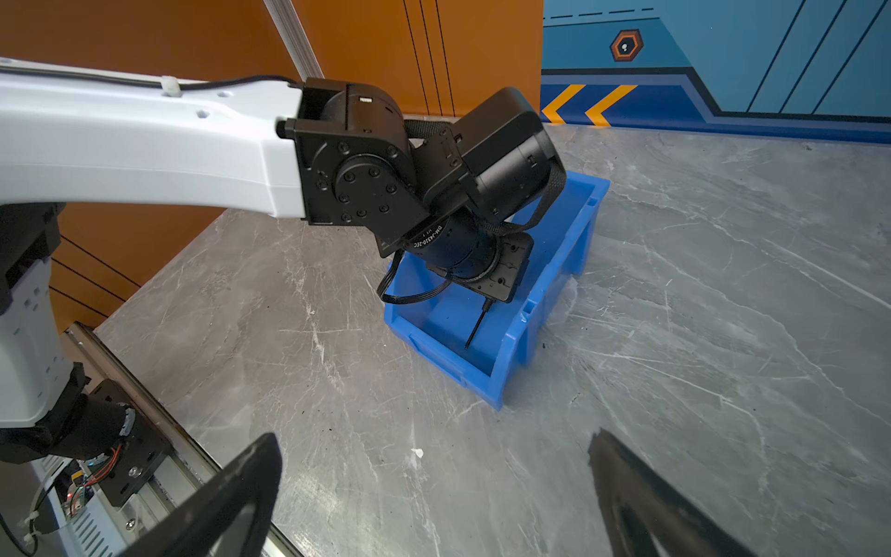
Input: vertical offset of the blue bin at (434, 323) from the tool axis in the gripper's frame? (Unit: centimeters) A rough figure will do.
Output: down: 15 cm
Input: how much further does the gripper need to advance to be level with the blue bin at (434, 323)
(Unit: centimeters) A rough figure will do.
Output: about 27 cm
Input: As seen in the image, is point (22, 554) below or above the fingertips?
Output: below
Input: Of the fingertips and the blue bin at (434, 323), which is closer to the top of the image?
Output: the blue bin at (434, 323)
